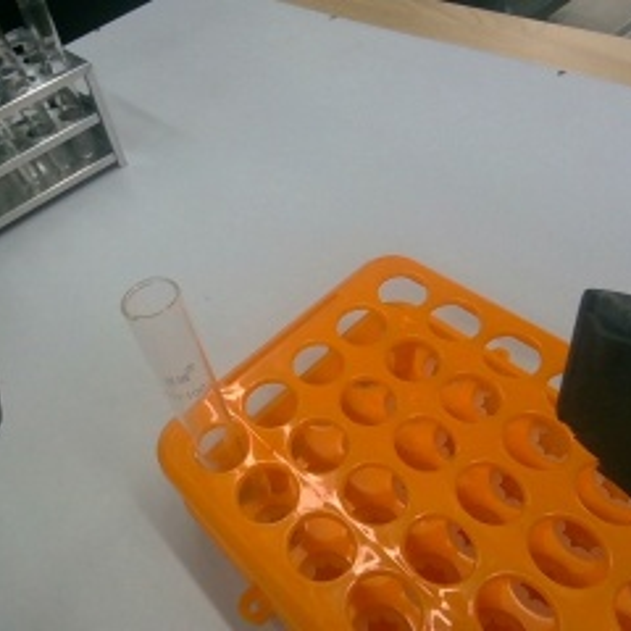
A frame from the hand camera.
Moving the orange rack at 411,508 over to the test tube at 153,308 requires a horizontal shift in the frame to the left.
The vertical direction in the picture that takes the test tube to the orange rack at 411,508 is down.
